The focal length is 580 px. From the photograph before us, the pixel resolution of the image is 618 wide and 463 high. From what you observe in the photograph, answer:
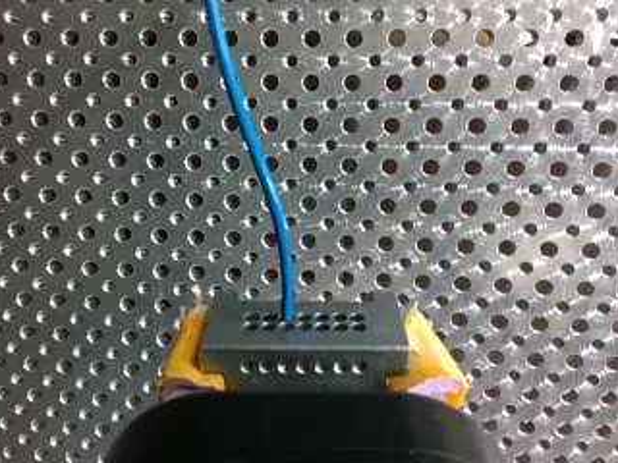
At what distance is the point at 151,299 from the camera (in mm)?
318

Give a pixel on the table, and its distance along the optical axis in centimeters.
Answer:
(510,193), 28.9 centimeters

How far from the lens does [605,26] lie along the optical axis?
10.61 inches

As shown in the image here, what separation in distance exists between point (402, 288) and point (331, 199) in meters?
0.060

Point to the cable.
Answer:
(265,174)

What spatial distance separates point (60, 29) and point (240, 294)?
0.161 m

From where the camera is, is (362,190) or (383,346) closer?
(383,346)

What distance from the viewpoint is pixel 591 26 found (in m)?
0.270

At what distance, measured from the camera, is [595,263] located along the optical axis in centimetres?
29.4

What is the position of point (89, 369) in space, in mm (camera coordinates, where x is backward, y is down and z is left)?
(-332, 80, 126)

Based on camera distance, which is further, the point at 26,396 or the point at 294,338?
the point at 26,396

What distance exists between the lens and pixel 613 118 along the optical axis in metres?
0.278

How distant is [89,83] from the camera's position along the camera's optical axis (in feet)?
0.967

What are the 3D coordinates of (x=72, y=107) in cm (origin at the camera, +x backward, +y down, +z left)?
(-29.8, -6.4, 12.1)

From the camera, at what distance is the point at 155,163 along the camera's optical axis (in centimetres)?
30.6

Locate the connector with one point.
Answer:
(304, 338)

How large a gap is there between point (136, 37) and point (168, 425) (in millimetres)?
247

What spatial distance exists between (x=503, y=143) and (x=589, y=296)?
9.0 cm

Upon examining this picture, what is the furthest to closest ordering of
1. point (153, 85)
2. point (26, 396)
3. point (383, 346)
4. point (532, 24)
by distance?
point (26, 396), point (153, 85), point (532, 24), point (383, 346)

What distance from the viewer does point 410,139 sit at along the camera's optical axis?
288 mm
